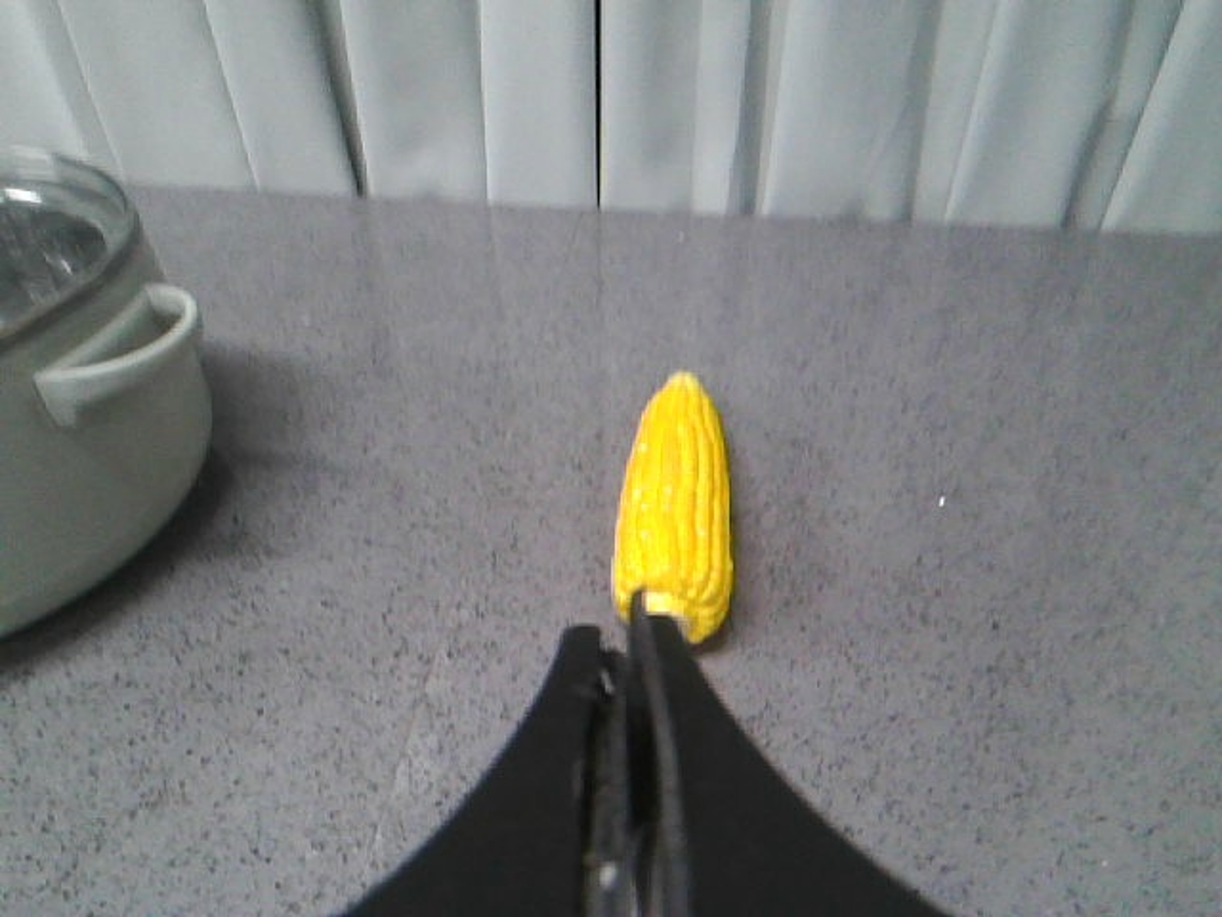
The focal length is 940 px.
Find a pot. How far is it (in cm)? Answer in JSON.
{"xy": [104, 392], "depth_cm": 35.4}
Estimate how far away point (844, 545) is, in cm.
45.2
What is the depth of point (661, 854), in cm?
7.6
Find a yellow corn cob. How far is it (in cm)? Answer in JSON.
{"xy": [673, 530], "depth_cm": 39.2}
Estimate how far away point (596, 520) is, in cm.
46.5
